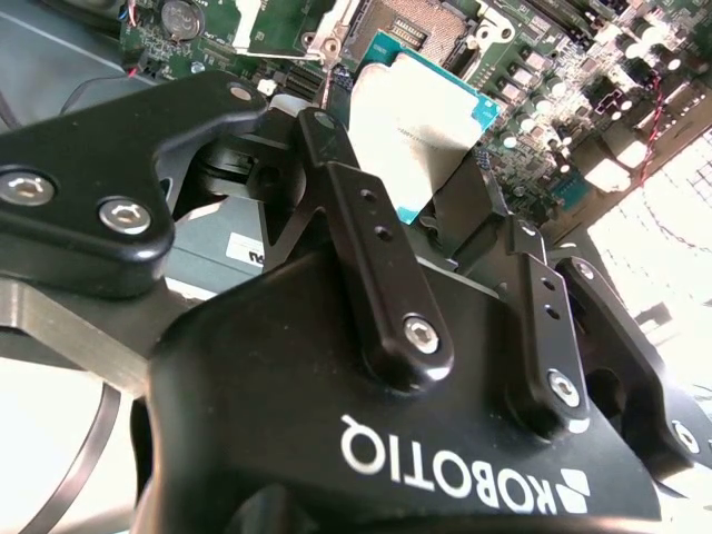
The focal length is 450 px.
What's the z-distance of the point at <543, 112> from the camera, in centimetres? 27.2 centimetres
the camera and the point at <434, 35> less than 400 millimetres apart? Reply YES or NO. YES
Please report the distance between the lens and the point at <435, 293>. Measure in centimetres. 8.1 centimetres
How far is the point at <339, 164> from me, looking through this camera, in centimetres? 8.6 centimetres
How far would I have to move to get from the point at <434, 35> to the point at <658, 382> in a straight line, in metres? 0.216 metres
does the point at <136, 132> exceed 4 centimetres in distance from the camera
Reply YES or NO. YES
